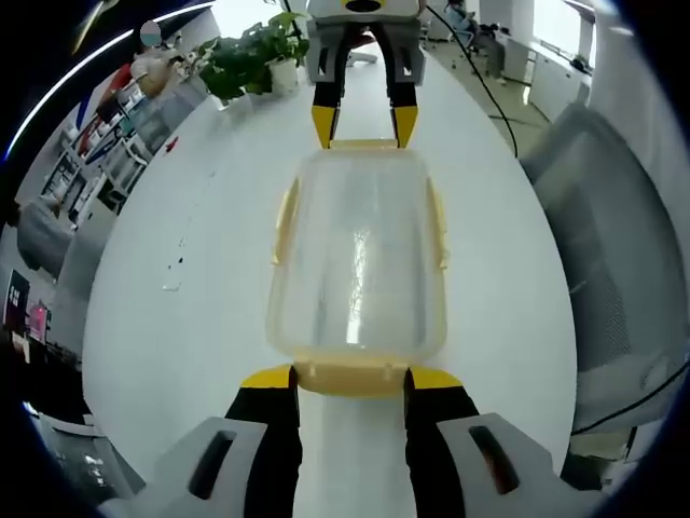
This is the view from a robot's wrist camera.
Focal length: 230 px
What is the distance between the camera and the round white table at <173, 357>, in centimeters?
roughly 25.2 centimeters
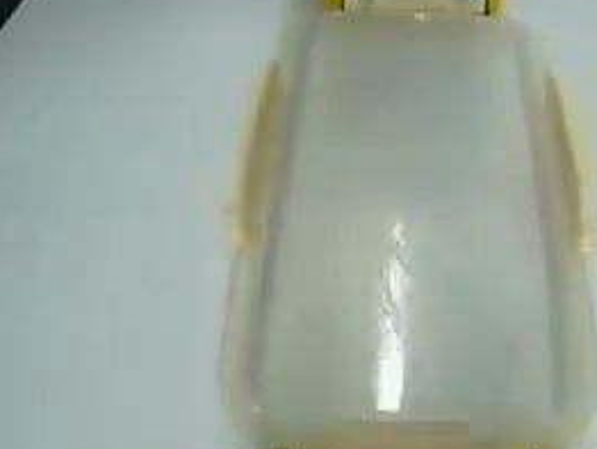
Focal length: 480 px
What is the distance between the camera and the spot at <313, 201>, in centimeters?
roughly 15.2 centimeters
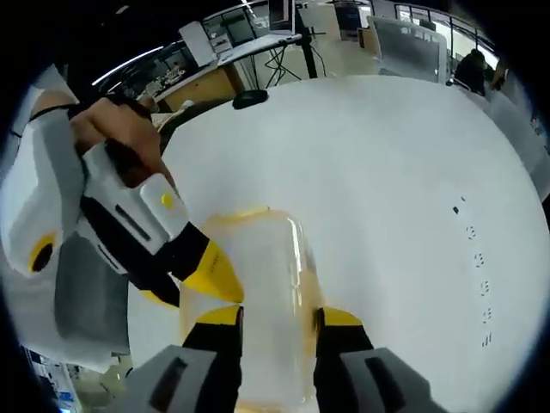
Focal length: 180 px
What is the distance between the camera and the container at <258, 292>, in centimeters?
roughly 18.8 centimeters
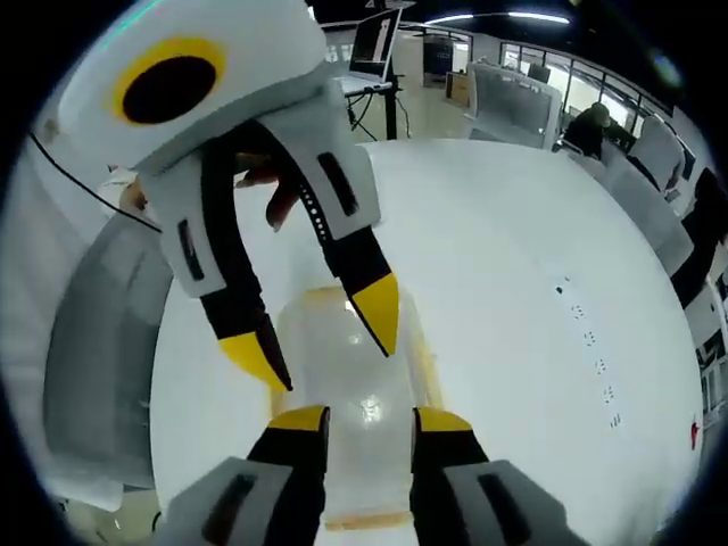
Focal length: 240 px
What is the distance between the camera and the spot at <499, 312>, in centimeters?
roughly 23.9 centimeters
